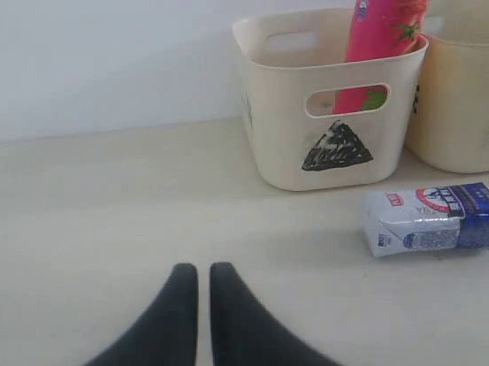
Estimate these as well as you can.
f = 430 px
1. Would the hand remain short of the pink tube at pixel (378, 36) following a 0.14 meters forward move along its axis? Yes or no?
Yes.
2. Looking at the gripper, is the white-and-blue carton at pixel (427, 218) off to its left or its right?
Right.
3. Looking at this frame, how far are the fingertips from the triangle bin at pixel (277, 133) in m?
About 0.345 meters.
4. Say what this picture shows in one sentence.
Two cream-colored bins, one holding a bright pink item, stand on a pale surface near a silver-and-blue package, with dark gripper fingers at the bottom edge.
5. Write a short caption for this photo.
Cream bins and a silver-and-blue package
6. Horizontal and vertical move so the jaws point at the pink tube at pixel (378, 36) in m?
Right by 0.162 meters and up by 0.064 meters.
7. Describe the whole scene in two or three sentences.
A pale, mostly empty surface meets a plain light wall at the back. At the upper right are two cream bins; the nearer one has a handle slot and a dark triangle on its front, and a pink item with some green sticks out of it. A silver-and-blue package lies in front of the bins on the right, and the blurry dark fingers of a gripper reach in from the bottom.
